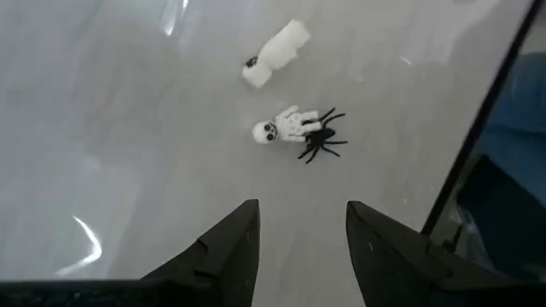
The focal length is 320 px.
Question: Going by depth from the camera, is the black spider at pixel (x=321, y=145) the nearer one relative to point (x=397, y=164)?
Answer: yes

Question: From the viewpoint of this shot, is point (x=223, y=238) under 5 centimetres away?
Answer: no

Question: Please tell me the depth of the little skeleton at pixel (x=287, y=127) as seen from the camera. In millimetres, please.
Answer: Maybe 167 millimetres.

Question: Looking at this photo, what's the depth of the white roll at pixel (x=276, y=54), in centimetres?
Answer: The depth is 14.6 centimetres.

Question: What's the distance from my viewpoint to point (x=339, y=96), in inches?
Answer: The depth is 7.1 inches.

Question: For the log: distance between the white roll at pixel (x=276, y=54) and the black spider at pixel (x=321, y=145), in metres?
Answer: Close to 0.060 metres.

